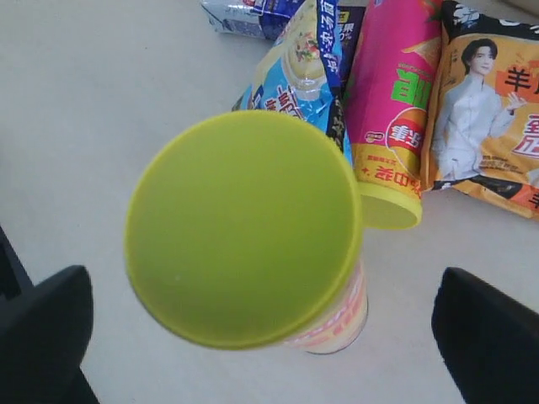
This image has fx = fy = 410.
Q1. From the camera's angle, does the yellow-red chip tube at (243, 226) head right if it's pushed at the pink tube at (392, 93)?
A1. yes

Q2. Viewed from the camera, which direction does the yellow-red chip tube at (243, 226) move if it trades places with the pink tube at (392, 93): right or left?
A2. right

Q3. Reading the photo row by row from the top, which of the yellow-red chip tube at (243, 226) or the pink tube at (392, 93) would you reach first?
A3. the pink tube

